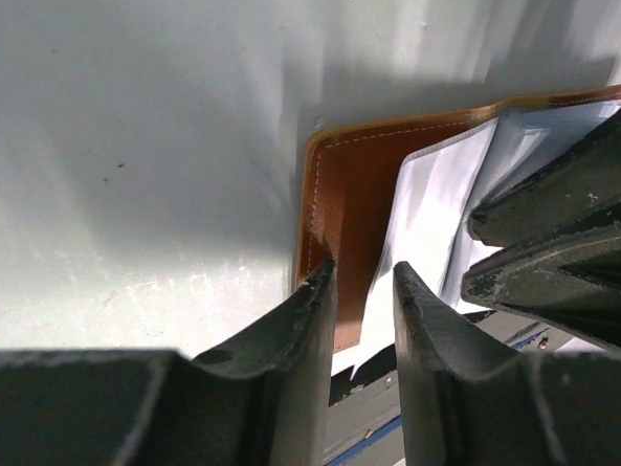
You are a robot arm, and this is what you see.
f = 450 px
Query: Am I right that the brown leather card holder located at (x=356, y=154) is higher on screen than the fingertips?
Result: yes
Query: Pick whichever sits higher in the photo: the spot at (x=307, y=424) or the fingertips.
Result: the fingertips
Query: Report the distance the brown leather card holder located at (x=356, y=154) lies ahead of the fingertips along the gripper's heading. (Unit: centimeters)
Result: 1.8 cm
